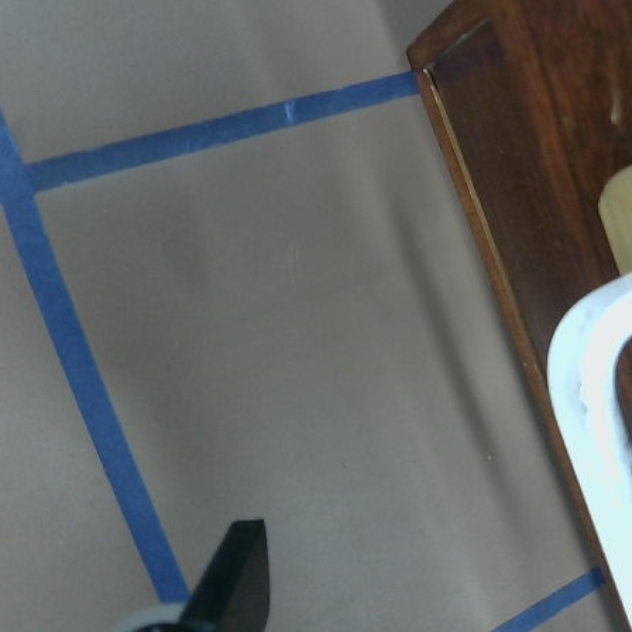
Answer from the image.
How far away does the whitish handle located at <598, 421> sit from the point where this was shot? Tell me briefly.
5.2 in from the camera.
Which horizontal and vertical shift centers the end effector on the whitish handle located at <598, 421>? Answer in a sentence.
Go 1.0 in right and 1.4 in up.
